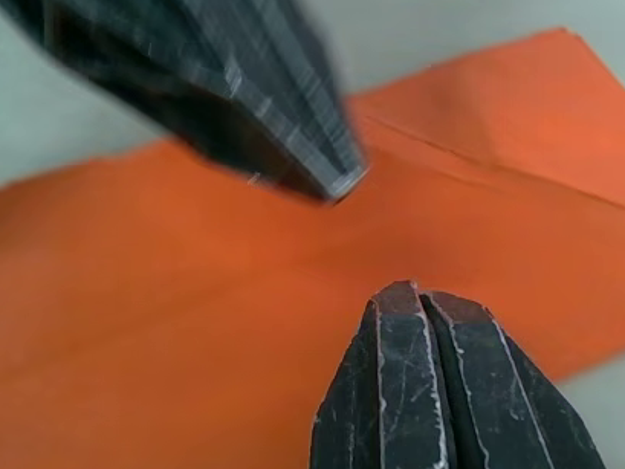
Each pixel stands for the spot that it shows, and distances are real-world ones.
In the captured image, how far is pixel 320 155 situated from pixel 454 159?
53mm

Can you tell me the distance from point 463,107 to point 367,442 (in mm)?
94

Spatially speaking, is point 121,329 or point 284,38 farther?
point 121,329

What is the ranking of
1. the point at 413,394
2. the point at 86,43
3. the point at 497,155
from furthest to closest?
the point at 497,155, the point at 86,43, the point at 413,394

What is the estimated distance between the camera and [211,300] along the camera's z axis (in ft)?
0.34

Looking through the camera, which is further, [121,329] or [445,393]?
[121,329]

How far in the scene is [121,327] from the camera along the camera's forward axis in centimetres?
10.7

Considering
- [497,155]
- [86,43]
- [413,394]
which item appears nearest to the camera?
[413,394]

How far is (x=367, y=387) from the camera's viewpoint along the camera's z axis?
0.224 feet

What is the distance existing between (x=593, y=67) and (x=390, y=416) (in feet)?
0.37

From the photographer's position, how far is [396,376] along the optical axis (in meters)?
0.07

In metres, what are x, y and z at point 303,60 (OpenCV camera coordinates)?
(-0.001, -0.024, 0.085)

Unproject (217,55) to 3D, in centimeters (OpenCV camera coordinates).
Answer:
(-1.2, -2.3, 7.9)

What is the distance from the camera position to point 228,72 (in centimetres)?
7.9

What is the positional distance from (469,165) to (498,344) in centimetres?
6.2

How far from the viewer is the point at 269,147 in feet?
0.28

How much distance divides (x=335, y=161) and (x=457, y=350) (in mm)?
31

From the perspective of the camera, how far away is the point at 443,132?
5.19 inches

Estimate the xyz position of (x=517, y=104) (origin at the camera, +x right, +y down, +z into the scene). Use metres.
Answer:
(0.048, -0.030, 0.135)

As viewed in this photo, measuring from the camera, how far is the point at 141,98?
0.09 meters

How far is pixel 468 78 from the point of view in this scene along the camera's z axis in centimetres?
14.0

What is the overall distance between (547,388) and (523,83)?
0.09 meters
